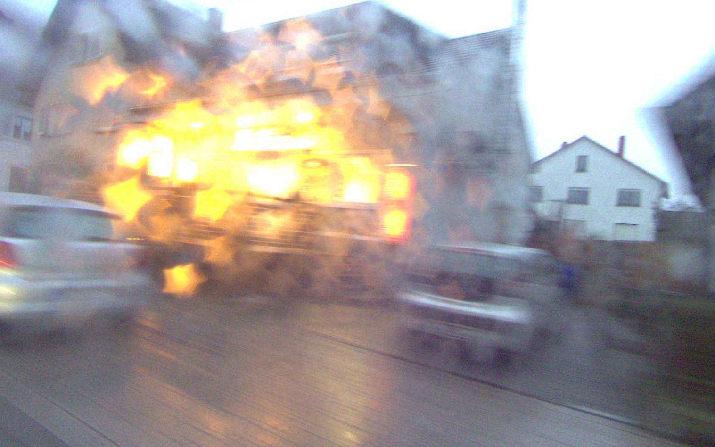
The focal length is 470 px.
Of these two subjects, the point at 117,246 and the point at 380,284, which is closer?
the point at 117,246

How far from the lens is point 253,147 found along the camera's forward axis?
41.4 ft

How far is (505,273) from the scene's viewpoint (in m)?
5.54

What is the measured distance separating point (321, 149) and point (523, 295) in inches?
275

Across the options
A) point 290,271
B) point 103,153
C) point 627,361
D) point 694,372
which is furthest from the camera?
point 103,153

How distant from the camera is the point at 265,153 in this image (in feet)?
40.9

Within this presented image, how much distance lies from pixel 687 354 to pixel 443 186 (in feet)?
24.4

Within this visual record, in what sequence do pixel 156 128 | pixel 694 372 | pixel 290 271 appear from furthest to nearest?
pixel 156 128
pixel 290 271
pixel 694 372

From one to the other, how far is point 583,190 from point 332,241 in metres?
34.5

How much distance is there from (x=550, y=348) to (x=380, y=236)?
445 cm

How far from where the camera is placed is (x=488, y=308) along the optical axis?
548 cm

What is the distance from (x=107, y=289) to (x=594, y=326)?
8.13 metres

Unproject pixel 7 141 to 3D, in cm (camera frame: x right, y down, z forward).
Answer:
(-2349, -526, 3377)

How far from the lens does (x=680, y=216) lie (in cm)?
3580

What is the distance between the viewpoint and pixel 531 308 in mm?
5462

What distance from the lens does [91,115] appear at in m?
18.8

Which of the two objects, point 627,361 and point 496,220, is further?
point 496,220

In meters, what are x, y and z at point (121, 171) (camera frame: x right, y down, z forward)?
(-8.21, -1.71, 17.11)

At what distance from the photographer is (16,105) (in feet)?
112

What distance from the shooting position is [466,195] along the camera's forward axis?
11906mm

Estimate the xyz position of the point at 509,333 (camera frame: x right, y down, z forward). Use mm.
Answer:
(1807, 1257, 5350)

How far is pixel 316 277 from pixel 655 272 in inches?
280

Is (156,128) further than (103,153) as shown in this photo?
No
